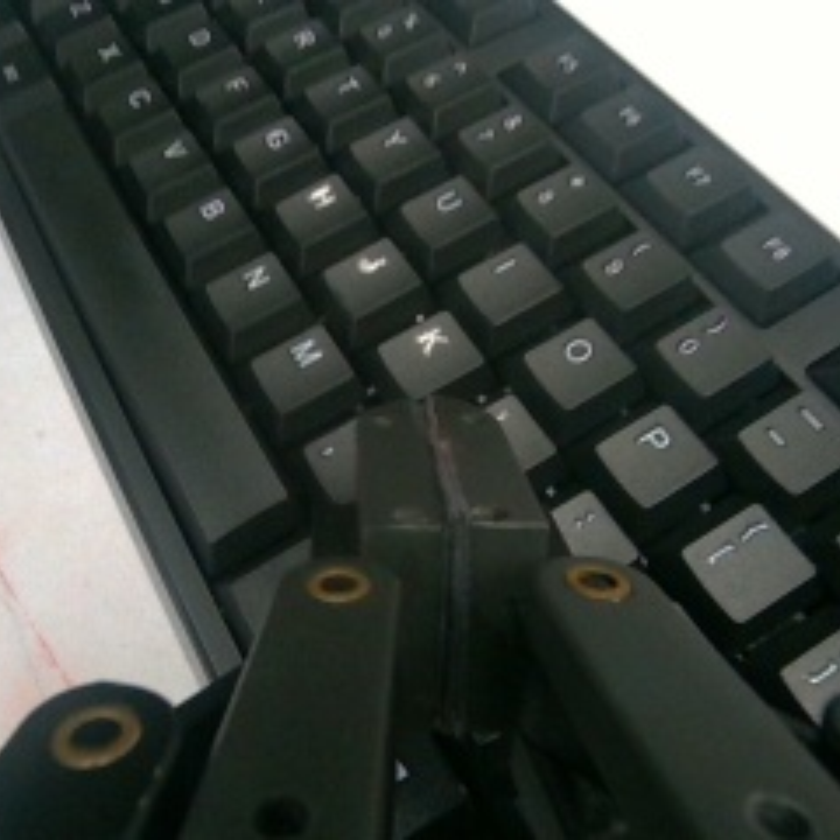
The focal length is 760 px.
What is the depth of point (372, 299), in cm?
13.1
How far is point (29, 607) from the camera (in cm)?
13.2
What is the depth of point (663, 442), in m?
0.114
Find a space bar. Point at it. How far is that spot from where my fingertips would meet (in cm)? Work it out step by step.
Where the fingertips would meet: pixel (412, 463), depth: about 11.2 cm
Space bar: pixel (215, 474), depth: about 12.1 cm
Forward = object depth - fingertip depth = 12.1 - 11.2 = 0.9 cm
Right of the fingertips: about -3.1 cm
Down from the fingertips: about 0.2 cm
Total distance = sqrt(forward^2 + right^2 + down^2) = sqrt(0.9^2 + (-3.1)^2 + 0.2^2) = 3.2 cm
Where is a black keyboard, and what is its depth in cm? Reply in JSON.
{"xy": [355, 204], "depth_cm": 14.1}
